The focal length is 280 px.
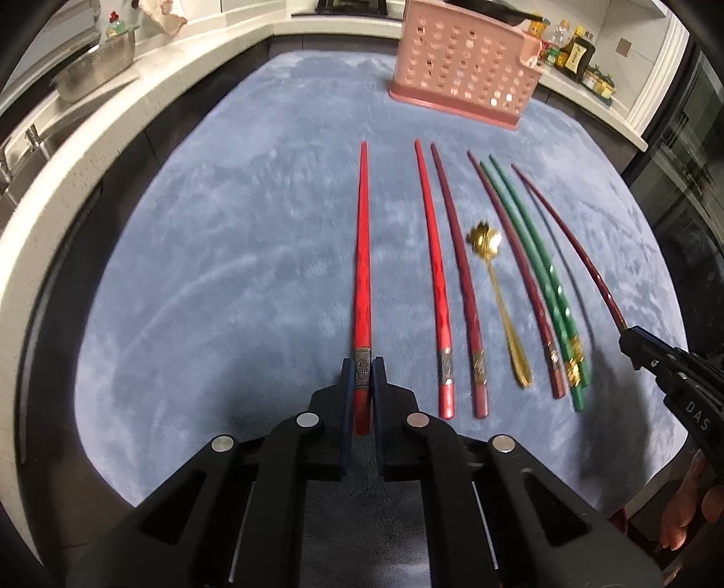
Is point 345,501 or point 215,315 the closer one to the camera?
point 345,501

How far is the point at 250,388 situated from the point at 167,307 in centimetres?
8.1

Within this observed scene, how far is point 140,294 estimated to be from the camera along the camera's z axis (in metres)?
0.153

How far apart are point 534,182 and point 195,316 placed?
334mm

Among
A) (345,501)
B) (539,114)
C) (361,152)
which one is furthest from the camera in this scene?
(539,114)

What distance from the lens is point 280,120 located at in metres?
0.249

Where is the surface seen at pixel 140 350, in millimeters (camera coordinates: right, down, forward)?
(-145, 37, 137)

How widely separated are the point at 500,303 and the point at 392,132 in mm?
199

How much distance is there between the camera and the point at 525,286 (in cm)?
18.3

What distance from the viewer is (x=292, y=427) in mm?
71

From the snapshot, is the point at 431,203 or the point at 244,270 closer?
the point at 244,270

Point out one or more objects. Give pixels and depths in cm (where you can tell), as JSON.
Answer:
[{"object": "metal colander", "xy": [95, 68]}, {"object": "gold spoon", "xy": [498, 290], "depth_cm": 17.9}, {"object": "pink perforated utensil holder", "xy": [466, 68], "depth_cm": 23.2}, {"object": "blue mat", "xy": [226, 226], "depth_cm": 18.1}, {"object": "white counter", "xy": [136, 104]}, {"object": "bright red chopstick", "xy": [362, 253], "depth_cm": 17.7}]

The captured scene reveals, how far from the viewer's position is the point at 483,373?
15.0cm

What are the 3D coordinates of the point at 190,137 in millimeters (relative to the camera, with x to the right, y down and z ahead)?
(-194, -176, 233)

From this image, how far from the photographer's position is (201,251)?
171 millimetres

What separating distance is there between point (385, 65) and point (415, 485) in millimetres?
549

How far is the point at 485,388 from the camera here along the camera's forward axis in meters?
0.146

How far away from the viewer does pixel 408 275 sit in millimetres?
177
